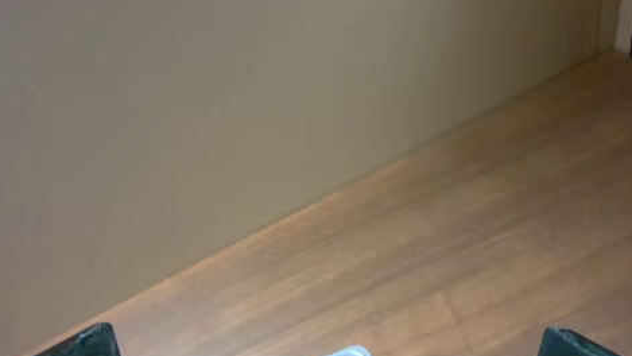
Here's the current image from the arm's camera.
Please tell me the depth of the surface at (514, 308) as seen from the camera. 53.2 cm
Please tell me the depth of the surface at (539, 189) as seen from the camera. 63.0 cm
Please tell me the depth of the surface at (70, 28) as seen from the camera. 54.1 cm
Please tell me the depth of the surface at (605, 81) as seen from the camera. 71.5 cm
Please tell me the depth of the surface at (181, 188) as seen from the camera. 73.2 cm
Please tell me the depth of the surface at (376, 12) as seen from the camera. 62.1 cm
